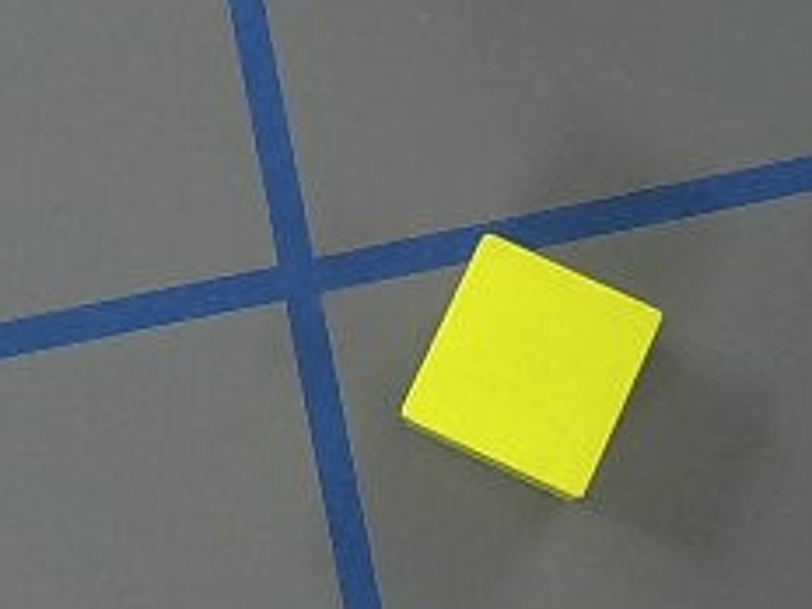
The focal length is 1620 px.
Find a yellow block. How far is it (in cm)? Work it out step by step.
Position in the image: (533, 355)
Endpoints: (487, 461), (574, 274)
Size in the image = √((574 − 487)² + (461 − 274)²) = 206 px
Real size ≈ 5.0 cm
Depth = focal length × real size / size in the image = 1620 × 5.0 / 206 = 39.3 cm
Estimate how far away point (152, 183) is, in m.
0.449
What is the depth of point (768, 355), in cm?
44.0
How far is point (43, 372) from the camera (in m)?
0.442
